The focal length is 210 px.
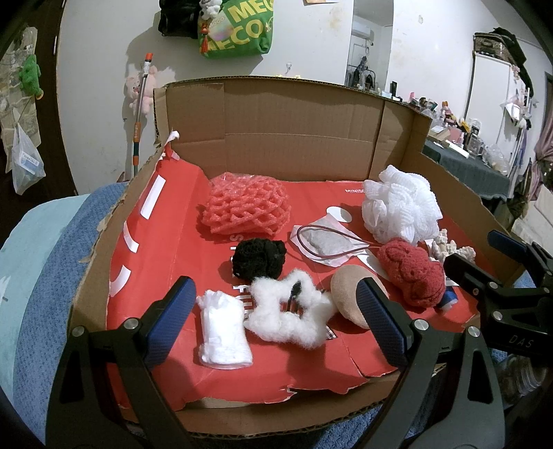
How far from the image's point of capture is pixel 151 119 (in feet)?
2.92

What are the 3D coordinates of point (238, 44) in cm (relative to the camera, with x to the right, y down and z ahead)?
(-15.4, -75.1, 66.9)

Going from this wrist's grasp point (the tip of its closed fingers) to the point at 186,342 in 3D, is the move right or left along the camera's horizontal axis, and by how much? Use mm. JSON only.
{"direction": "left", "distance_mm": 56}

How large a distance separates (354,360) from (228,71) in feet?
3.75

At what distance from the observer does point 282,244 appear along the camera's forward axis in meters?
0.16

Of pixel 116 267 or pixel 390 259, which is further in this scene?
pixel 390 259

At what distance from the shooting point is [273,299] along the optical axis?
13.1cm

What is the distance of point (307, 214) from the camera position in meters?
0.23

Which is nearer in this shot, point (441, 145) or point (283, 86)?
point (283, 86)

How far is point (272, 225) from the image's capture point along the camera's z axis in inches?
7.06

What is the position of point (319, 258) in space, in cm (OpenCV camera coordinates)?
(3.8, 3.2, 17.3)

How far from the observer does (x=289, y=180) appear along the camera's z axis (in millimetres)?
290

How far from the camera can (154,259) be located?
137 mm

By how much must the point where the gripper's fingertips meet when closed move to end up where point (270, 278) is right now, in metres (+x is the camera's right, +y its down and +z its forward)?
(-0.003, 0.006, 0.016)

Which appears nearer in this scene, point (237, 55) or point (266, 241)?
point (266, 241)

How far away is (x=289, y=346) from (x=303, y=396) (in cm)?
3.6

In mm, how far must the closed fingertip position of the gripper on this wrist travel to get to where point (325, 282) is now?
52

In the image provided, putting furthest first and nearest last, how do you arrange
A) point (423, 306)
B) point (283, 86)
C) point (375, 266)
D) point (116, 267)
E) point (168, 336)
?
point (283, 86)
point (375, 266)
point (423, 306)
point (116, 267)
point (168, 336)

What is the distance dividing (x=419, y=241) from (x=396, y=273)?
70mm

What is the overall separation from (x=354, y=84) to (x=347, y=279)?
418.8 centimetres

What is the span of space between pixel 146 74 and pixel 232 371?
3.639 ft

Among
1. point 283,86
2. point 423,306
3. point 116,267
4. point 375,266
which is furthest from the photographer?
point 283,86

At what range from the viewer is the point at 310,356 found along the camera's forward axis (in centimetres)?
11.3

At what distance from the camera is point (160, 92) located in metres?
0.17

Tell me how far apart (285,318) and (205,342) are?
0.05 m

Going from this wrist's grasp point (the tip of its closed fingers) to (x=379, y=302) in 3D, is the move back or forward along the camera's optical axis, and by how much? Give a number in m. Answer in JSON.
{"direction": "back", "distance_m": 0.047}

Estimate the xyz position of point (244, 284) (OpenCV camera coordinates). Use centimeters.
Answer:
(-2.3, 4.8, 15.6)
